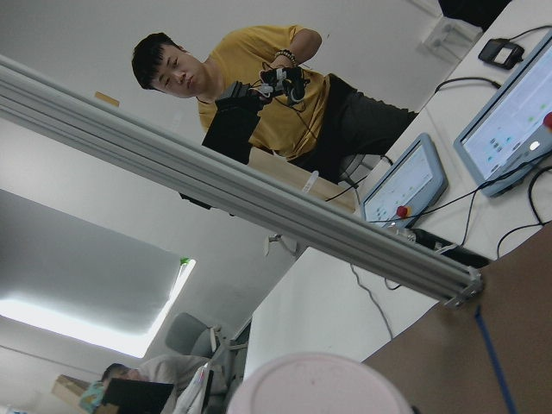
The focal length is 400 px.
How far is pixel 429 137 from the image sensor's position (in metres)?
1.04

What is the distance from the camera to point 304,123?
1.59 metres

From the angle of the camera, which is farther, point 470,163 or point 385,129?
point 385,129

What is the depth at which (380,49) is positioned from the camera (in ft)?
7.29

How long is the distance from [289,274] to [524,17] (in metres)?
1.11

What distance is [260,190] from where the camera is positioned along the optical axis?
499 mm

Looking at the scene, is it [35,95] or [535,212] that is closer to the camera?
[35,95]

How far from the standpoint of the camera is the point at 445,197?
3.016ft

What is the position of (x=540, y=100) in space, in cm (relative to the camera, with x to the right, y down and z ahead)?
(48.7, -19.5, 73.5)

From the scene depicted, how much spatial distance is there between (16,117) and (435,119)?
3.216 feet

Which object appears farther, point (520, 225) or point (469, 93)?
point (469, 93)

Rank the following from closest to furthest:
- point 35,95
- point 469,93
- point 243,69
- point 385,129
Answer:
point 35,95
point 469,93
point 385,129
point 243,69

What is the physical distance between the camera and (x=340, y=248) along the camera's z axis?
21.66 inches

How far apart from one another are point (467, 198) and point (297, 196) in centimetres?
49.8

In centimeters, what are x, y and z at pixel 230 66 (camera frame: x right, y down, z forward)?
(-19.1, -57.2, 164.3)

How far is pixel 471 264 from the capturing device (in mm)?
659

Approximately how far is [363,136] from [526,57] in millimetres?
644

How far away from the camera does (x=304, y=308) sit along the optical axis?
1350mm

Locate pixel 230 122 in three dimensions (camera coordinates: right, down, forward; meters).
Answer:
(-0.135, -0.242, 1.163)

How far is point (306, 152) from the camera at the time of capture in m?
1.65

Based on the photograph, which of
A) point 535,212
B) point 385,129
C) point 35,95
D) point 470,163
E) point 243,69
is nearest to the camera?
point 35,95

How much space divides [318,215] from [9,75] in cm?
38.4
